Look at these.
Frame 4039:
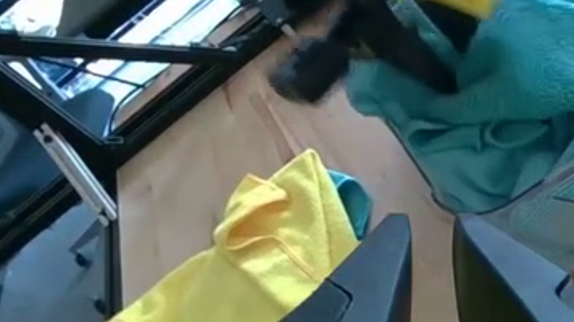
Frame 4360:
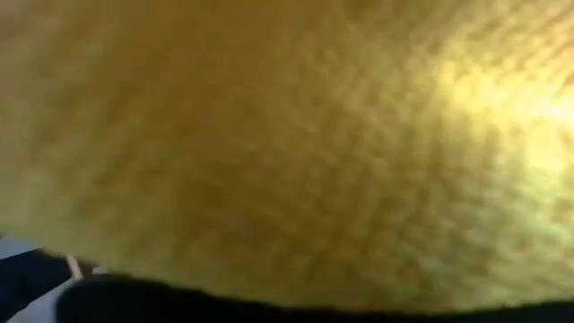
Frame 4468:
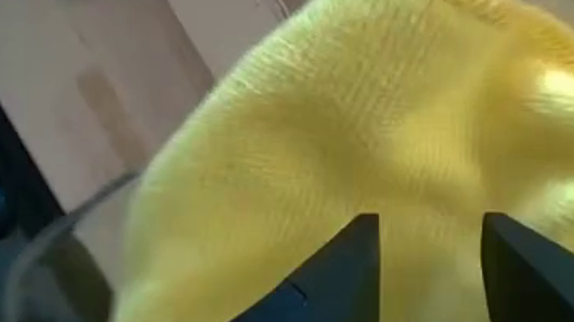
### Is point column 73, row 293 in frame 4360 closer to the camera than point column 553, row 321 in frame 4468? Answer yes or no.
Yes.

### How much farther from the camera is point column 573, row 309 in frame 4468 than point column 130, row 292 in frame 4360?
0.025 m.

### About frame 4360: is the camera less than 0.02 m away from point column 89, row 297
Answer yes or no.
No.

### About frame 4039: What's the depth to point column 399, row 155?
0.449 m.

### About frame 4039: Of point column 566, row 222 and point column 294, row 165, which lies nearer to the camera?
Point column 566, row 222.

